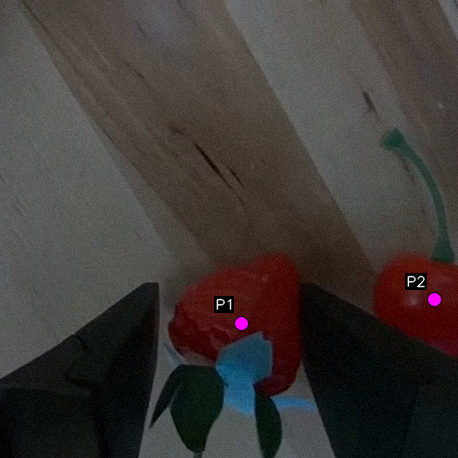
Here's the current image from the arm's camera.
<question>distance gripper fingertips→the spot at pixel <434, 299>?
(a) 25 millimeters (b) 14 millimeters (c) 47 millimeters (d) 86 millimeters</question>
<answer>(c)</answer>
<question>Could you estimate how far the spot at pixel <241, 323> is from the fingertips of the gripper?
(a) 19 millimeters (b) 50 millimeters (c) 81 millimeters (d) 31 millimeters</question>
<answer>(a)</answer>
